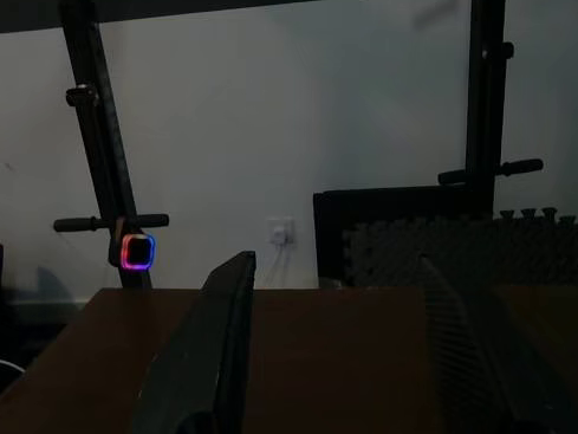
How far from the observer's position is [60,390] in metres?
0.369

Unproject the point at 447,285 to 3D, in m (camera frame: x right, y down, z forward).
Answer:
(0.030, 0.013, 0.093)

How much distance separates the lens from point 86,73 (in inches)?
35.51

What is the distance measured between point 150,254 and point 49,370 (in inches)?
24.56

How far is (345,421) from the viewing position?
12.30 inches

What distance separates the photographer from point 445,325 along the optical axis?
3.69 inches

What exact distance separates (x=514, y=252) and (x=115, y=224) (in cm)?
88.8

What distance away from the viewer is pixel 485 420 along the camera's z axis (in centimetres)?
7.5

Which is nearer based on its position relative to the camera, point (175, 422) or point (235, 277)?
point (175, 422)

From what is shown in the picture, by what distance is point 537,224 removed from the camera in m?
1.105

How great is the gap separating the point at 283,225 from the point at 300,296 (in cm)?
92.5

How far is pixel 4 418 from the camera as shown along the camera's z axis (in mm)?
348

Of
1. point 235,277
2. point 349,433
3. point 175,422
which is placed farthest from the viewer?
point 349,433

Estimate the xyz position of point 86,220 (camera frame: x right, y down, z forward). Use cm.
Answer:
(-42.2, 0.6, 100.1)

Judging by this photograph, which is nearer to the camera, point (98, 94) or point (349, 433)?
point (349, 433)

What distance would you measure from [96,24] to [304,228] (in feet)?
2.466

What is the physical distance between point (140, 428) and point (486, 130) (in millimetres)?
1117

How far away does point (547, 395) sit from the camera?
0.229 ft

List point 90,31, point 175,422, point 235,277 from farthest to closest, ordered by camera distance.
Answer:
point 90,31 > point 235,277 > point 175,422

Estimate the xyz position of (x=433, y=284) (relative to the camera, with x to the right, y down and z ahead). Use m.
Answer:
(0.030, 0.014, 0.100)

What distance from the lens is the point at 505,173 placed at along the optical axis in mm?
1098

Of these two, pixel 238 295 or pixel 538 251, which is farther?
pixel 538 251

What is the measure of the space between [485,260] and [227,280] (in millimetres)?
1126
